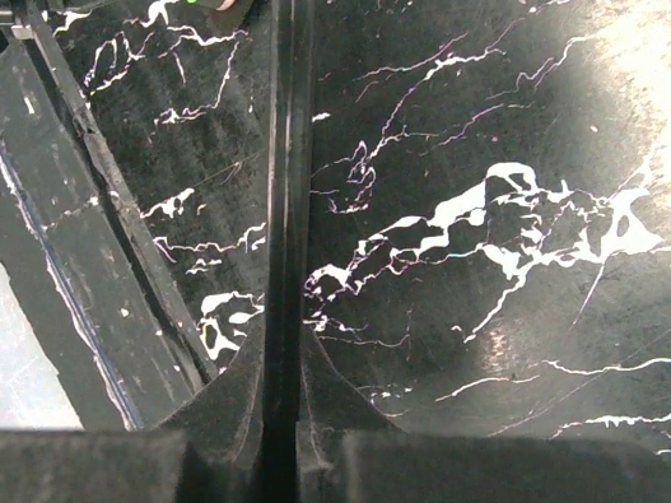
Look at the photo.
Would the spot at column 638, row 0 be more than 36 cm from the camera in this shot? no
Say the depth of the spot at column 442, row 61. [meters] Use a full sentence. The camera is separated from the spot at column 442, row 61 by 0.249 m.
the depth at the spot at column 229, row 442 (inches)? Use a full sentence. The depth of the spot at column 229, row 442 is 2.8 in.
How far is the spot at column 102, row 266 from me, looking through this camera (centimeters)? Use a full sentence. In this image, the depth of the spot at column 102, row 266 is roughly 36.2 cm.
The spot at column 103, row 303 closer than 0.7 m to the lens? yes
